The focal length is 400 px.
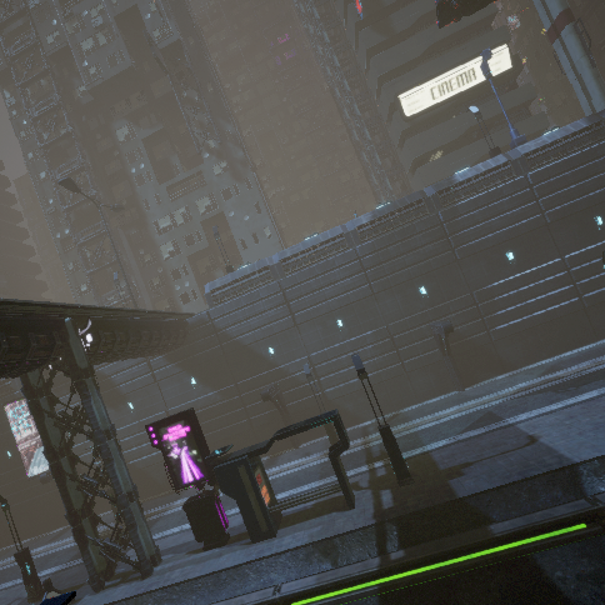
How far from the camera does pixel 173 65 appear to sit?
47.0m

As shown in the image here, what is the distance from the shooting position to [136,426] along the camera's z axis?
30351 millimetres

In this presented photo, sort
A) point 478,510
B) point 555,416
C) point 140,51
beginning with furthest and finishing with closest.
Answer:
1. point 140,51
2. point 555,416
3. point 478,510

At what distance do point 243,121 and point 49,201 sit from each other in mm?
37819

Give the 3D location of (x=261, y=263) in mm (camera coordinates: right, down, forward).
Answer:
(-3229, -2941, 30881)

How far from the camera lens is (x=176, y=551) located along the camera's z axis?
17.7 meters

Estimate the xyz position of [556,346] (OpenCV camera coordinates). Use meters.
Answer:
(16.76, 3.06, 27.81)

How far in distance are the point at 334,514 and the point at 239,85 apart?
7445 cm

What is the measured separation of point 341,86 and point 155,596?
168ft

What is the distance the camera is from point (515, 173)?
29.0 m

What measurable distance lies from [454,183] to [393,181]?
19.0 m

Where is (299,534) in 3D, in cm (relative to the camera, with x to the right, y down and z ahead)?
(-15, 917, 1524)

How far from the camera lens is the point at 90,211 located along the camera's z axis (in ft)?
150

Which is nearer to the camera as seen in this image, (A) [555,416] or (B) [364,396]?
(A) [555,416]

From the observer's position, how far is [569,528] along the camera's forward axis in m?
11.8

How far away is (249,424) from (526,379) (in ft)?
61.0

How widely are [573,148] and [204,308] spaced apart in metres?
35.1

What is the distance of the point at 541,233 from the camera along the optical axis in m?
28.3

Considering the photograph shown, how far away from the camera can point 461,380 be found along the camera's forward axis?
2780cm

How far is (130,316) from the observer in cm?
2228

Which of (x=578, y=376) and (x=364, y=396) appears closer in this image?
(x=578, y=376)

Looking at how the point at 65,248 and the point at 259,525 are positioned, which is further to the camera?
the point at 65,248

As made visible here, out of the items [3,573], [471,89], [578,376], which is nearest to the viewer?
[578,376]
